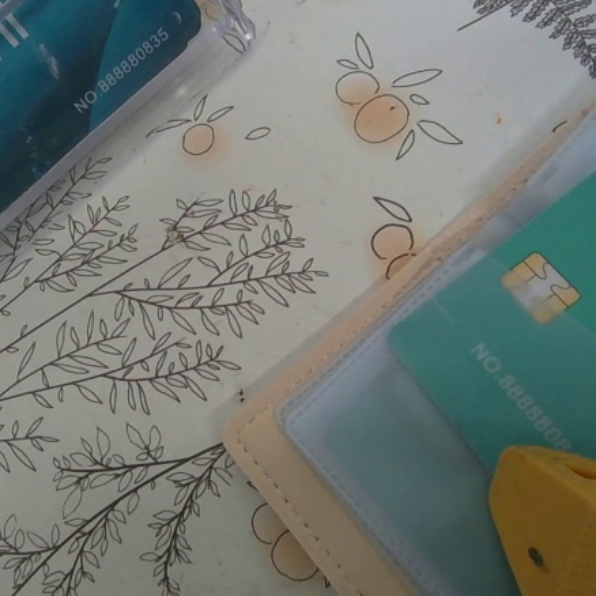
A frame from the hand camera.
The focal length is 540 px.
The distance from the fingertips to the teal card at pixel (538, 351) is 61 millimeters.
